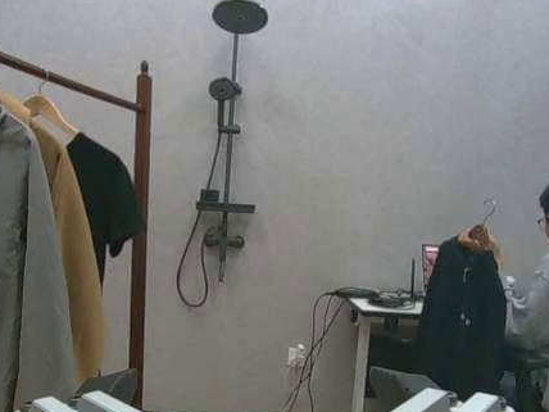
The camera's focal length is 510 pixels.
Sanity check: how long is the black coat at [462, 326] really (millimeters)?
About 487 millimeters, I think.

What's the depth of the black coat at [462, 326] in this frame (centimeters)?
Approximately 164.6 centimeters.

